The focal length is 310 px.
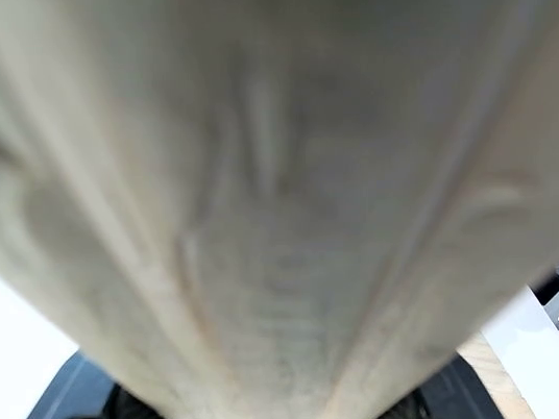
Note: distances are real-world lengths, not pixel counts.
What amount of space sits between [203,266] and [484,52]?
40 mm

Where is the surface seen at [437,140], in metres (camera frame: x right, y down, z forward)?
(0.018, -0.008, 0.037)

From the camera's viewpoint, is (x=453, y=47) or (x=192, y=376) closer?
(x=453, y=47)

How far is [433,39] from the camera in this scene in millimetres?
33

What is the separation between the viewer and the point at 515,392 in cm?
25.2

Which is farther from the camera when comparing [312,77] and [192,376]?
[192,376]

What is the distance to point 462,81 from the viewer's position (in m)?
0.035

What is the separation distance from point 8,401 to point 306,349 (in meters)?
0.244

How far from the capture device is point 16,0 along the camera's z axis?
0.034 metres

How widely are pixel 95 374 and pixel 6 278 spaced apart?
2.2 cm

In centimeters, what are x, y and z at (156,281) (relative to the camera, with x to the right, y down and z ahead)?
(-1.8, 1.1, 4.5)

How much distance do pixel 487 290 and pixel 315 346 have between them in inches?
1.09

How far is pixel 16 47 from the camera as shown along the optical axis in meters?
0.037

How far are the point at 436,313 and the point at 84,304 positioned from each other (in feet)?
0.182

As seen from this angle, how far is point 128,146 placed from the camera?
3.9cm

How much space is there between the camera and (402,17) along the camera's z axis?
3.2 cm

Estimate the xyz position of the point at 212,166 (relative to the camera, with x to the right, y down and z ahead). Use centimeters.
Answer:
(-0.8, -0.5, 3.8)

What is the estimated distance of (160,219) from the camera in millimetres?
41

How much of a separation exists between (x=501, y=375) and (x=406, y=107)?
33.2 centimetres

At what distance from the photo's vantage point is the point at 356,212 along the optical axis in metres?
0.040

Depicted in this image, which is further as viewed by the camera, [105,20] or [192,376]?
[192,376]
